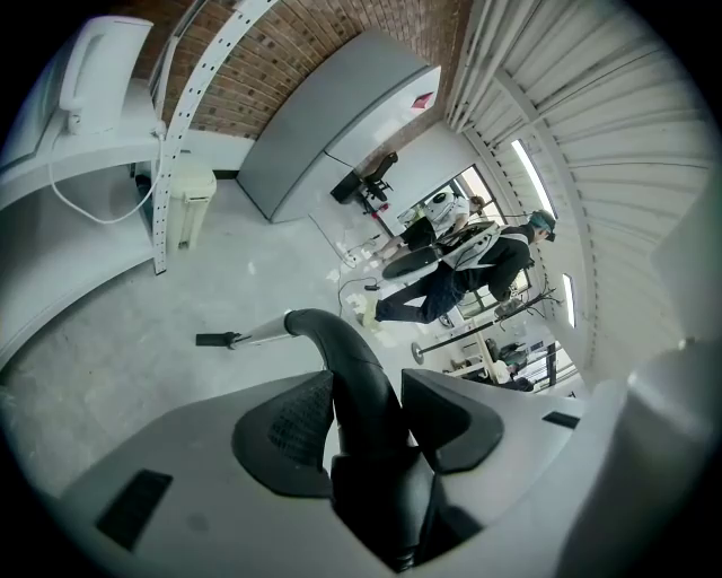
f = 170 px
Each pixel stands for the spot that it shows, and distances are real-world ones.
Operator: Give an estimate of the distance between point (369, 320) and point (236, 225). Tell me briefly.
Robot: It comes to 1.29 m.
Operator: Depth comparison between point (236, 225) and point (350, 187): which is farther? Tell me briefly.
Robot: Point (350, 187) is the farther one.
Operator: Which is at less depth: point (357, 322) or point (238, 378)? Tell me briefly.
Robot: point (238, 378)
